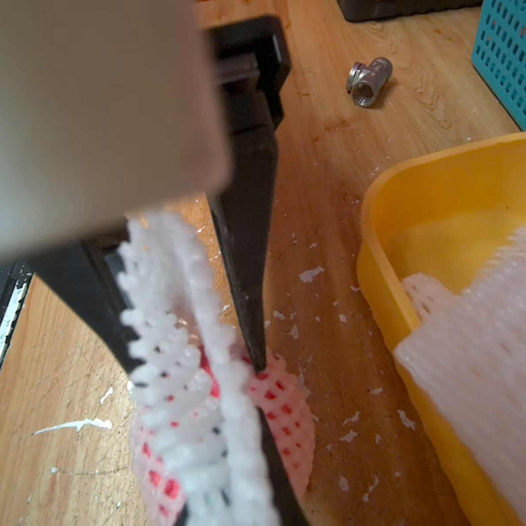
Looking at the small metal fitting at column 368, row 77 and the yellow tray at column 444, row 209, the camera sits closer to the yellow tray.
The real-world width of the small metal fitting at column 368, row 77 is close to 4cm.
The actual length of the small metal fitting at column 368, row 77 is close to 5cm.
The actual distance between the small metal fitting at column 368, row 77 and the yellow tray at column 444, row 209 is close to 15cm.
